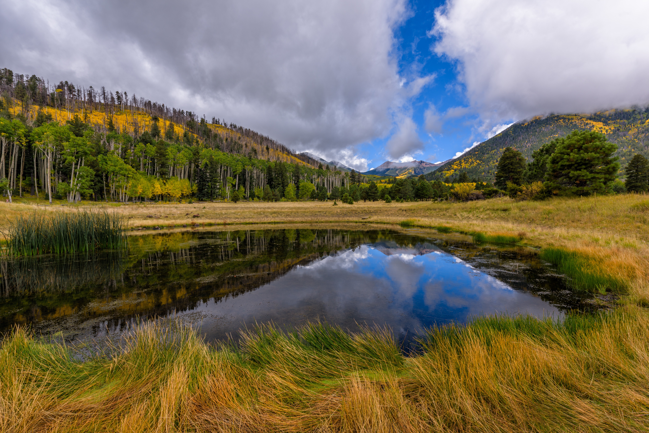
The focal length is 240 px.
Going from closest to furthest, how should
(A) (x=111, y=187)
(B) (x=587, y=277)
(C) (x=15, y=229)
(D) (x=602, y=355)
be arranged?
(D) (x=602, y=355)
(B) (x=587, y=277)
(C) (x=15, y=229)
(A) (x=111, y=187)

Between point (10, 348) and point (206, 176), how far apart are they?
77318 mm

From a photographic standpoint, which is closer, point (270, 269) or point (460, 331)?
point (460, 331)

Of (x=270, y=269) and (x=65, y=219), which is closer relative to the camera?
(x=270, y=269)

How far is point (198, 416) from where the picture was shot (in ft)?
8.38

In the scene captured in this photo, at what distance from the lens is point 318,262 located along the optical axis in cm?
1308

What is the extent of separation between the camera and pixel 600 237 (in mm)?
12852

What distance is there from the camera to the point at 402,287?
29.3ft

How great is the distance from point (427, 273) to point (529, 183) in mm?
48385

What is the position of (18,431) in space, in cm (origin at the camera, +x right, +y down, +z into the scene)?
(-293, 206, 232)

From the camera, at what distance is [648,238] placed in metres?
12.8

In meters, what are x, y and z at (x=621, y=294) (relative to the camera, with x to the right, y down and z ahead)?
(8.57, 2.26, 7.00)

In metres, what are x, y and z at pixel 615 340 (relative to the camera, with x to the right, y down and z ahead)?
(4.48, 1.91, 3.74)

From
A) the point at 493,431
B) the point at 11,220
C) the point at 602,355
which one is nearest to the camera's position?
the point at 493,431

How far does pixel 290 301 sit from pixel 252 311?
1250 mm

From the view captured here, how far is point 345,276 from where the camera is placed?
1036 centimetres

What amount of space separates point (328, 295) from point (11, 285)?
11.2 metres

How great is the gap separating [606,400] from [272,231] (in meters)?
25.0

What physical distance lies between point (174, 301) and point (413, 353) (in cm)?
708

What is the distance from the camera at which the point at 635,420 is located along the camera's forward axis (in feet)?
7.25

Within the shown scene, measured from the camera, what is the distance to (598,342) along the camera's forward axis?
361 cm

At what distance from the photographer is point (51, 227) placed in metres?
13.8
